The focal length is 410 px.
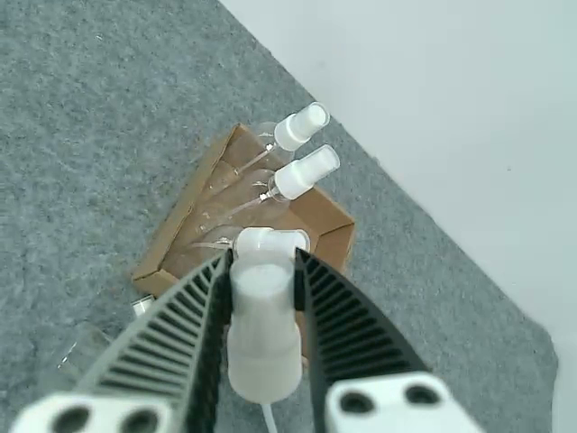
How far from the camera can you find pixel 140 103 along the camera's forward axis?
13.87 inches

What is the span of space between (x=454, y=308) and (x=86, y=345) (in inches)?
18.49

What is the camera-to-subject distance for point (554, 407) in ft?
2.199

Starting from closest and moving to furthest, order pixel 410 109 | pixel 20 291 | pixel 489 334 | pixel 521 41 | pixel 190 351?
pixel 190 351 → pixel 20 291 → pixel 521 41 → pixel 410 109 → pixel 489 334

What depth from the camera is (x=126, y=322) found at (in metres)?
0.293

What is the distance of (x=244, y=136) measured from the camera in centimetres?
35.8

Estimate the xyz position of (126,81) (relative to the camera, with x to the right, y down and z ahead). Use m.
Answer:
(-0.138, -0.117, 0.350)

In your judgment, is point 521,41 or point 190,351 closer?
point 190,351

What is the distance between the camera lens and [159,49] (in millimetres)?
382

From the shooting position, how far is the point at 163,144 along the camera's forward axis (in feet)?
1.165

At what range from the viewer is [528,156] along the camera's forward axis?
0.472 meters

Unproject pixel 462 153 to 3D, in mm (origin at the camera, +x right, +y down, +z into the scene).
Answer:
(214, -79, 501)

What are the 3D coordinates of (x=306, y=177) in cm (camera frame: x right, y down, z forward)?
(1.3, -2.7, 26.9)

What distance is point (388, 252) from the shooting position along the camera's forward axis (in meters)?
0.510

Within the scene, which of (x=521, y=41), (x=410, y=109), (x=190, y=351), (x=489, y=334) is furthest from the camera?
(x=489, y=334)

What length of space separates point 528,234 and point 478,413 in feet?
0.818

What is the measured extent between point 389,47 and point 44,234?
365 millimetres

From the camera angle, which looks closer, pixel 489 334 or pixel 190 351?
pixel 190 351

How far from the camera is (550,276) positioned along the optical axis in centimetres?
62.3

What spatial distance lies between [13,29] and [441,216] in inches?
21.27

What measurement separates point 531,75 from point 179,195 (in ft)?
1.176

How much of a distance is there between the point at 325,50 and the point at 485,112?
190 mm

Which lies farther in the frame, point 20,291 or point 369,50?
point 369,50
